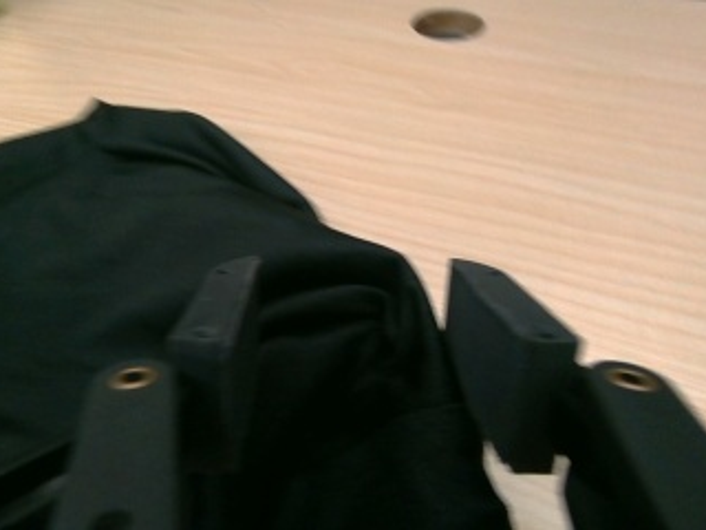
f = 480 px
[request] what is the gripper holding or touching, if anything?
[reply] dark fabric seems to be between its fingers, but it's not clear if it's gripped
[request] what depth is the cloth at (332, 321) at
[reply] approximately 7.0 in
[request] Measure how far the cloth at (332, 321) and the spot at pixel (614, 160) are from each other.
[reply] approximately 6.5 in
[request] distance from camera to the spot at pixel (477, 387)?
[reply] approximately 3.5 in
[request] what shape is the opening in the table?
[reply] round
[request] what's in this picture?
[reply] a robot gripper's two dark fingers are over some dark fabric lying on a light wood-grain surface that has a hole in it.
